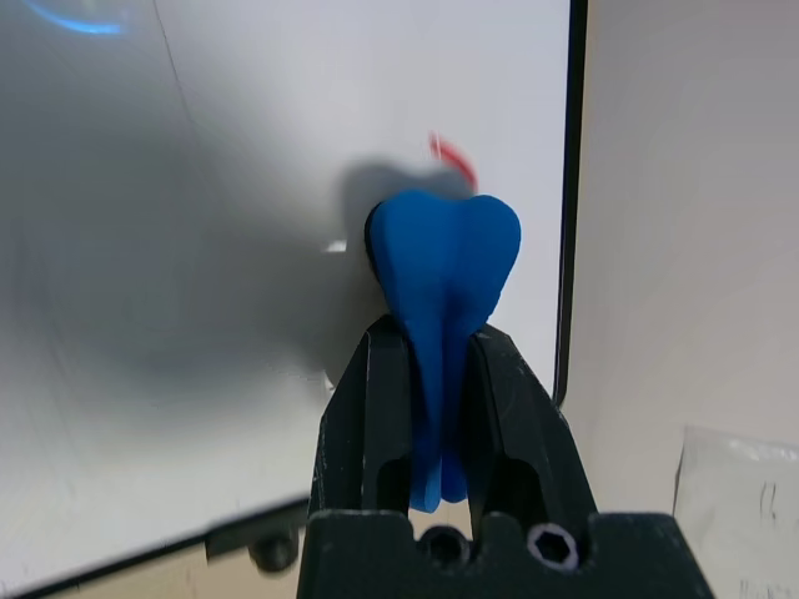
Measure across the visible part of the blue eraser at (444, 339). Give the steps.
Real size ≈ 6.8 cm
Opposite edges: (444, 199), (444, 499)
Size in pixels = 499 - 199 = 300 px
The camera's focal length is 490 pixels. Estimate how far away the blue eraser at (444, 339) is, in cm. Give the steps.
Distance from the camera = focal length · real size / size in pixels = 490 · 6.8 / 300 = 11.1 cm
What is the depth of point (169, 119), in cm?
9.4
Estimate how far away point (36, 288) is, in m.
0.095
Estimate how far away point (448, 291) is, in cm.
10.9
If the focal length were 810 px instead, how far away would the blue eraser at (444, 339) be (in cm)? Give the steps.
Distance from the camera = focal length · real size / size in pixels = 810 · 6.8 / 300 = 18.4 cm
